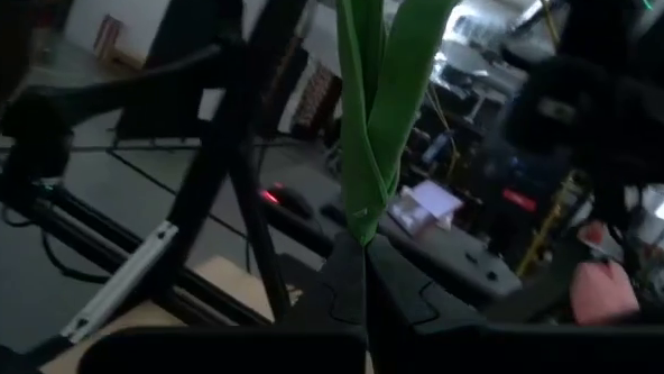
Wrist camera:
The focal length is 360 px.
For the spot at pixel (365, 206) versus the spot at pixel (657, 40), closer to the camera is the spot at pixel (365, 206).
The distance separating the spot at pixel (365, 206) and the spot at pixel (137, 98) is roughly 476 millimetres.
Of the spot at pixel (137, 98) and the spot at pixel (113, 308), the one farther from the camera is the spot at pixel (137, 98).
